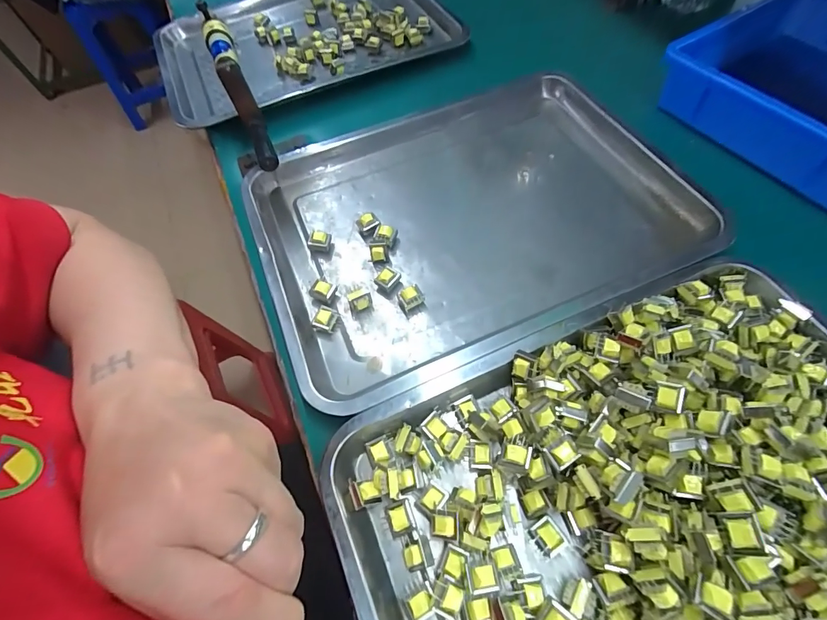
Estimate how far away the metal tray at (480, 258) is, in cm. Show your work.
Edges: (300, 394), (720, 212)
Physical size ~ 44.7 cm
Size in the image = sqrt((720 - 300)**2 + (394 - 212)**2) = 458 px
Focal length ~ 410 px
Distance = focal length * physical size / size in the image = 410 * 44.7 / 458 = 40.0 cm
